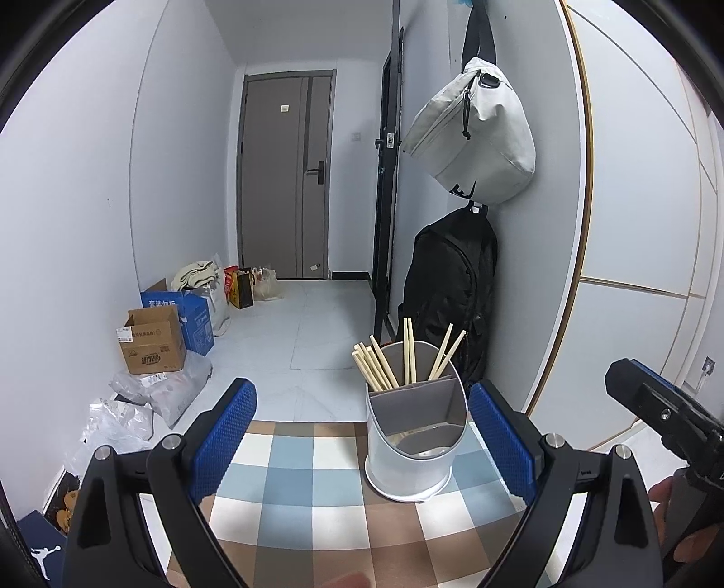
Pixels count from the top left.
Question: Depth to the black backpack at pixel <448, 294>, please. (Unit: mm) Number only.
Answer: 489

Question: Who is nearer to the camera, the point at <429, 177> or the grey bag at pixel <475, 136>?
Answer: grey bag at pixel <475, 136>

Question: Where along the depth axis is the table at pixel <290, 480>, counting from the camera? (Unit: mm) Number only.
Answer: 312

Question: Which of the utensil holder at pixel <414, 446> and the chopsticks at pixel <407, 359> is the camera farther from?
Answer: chopsticks

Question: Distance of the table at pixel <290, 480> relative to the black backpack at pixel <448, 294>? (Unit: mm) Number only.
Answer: 400

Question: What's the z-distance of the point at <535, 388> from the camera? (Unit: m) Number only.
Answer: 0.416

